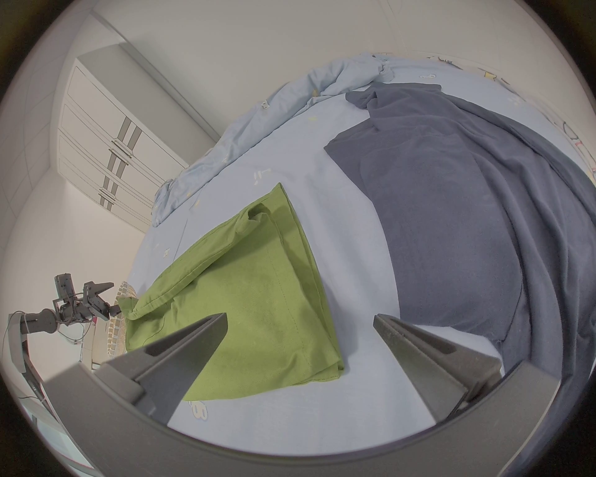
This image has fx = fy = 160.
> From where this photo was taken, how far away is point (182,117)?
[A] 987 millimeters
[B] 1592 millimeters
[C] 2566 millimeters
A
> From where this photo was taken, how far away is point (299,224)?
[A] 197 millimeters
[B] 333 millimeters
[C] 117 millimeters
A
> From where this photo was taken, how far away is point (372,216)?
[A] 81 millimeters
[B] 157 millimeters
B
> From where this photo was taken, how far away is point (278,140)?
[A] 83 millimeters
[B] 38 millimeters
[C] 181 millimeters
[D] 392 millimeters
D
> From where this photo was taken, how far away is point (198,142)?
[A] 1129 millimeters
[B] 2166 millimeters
A
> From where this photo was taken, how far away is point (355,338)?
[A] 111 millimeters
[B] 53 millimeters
A
